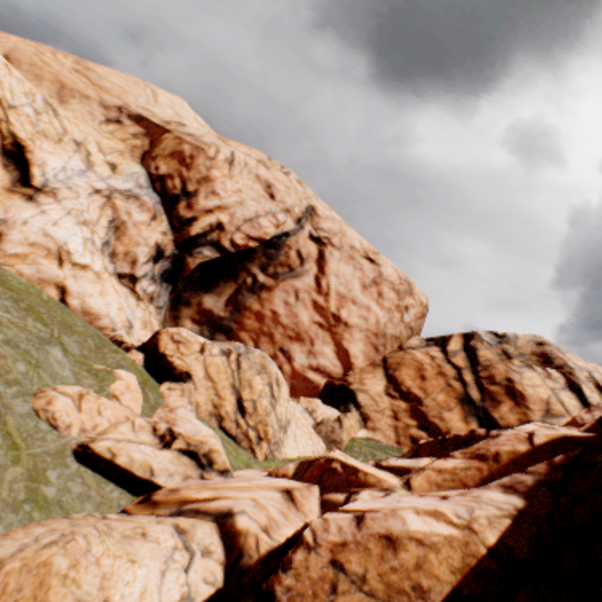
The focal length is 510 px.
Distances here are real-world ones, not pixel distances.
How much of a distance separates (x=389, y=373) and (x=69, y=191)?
26.3 meters

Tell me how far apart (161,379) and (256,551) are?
14.7 metres

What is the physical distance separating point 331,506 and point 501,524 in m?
6.95

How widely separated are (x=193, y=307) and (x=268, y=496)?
24541 mm

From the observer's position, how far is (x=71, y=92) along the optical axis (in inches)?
1621

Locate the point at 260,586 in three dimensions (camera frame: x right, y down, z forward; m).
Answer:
(-0.87, 6.83, 13.23)

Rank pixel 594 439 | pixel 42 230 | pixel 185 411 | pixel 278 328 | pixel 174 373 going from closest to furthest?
pixel 594 439 < pixel 185 411 < pixel 174 373 < pixel 42 230 < pixel 278 328

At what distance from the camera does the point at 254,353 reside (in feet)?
103

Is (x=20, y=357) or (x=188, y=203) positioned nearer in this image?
(x=20, y=357)

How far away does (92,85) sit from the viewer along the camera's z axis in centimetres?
4308

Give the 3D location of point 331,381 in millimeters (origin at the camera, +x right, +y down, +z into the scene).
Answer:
(2623, 6238, 41506)

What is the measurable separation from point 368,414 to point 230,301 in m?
13.6

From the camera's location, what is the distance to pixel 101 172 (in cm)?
3512

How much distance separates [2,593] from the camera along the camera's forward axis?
1054cm

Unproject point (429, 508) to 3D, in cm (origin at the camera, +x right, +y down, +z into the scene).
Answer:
(332, 520, 1321)

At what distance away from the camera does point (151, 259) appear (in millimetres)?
36037

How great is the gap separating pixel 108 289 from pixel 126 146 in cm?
1247

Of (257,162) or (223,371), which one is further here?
(257,162)

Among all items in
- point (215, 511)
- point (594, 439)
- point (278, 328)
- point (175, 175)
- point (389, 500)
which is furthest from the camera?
point (278, 328)

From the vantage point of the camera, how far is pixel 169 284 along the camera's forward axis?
38.4 m

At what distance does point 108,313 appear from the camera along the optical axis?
31.8 m

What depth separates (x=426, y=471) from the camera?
1910 centimetres
